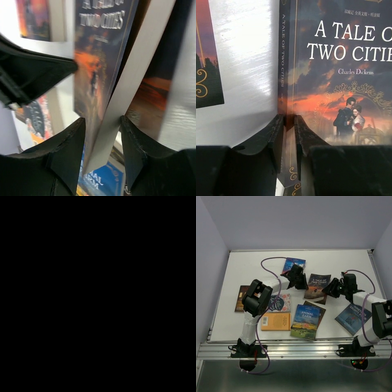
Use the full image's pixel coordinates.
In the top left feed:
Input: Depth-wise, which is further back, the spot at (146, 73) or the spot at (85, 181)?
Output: spot at (85, 181)
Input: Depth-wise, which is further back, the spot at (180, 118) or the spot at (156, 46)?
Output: spot at (180, 118)
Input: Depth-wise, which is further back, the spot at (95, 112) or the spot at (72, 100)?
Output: spot at (72, 100)
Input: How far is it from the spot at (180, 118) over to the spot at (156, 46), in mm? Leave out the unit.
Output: 73
